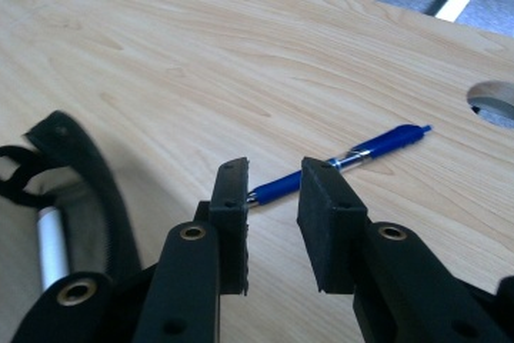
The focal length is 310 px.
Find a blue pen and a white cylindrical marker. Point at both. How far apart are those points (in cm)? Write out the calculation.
Blue pen: pixel (404, 135), depth ≈ 21.1 cm
White cylindrical marker: pixel (52, 239), depth ≈ 19.4 cm
Gap in the image plane ≈ 24.0 cm
Depth gap = 21.1 − 19.4 = 1.7 cm
Total distance = √(gap in the image plane² + depth gap²) = √(24.0² + 1.7²) = 24.1 cm
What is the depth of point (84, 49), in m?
0.317
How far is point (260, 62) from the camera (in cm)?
28.1
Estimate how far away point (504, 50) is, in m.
0.260
